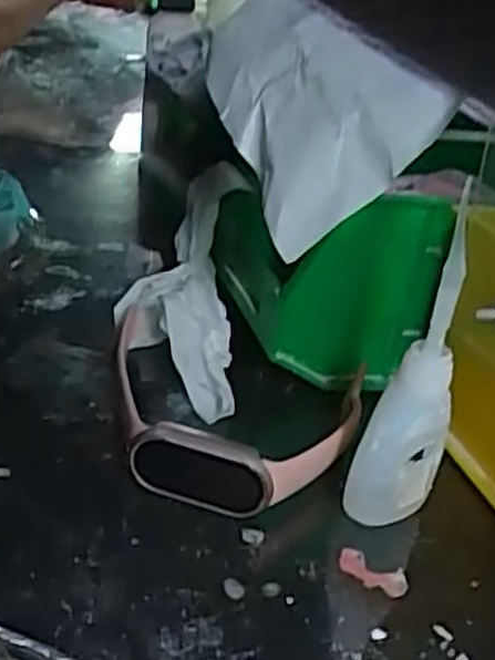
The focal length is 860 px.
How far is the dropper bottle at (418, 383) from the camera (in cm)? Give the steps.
Opposite edges: (471, 176), (345, 513)
Actual size: about 11.4 cm
Apparent size = sqrt((471 - 345)^2 + (513 - 176)^2) = 360 px
Distance from the camera = focal length * actual size / apparent size = 860 * 11.4 / 360 = 27.2 cm
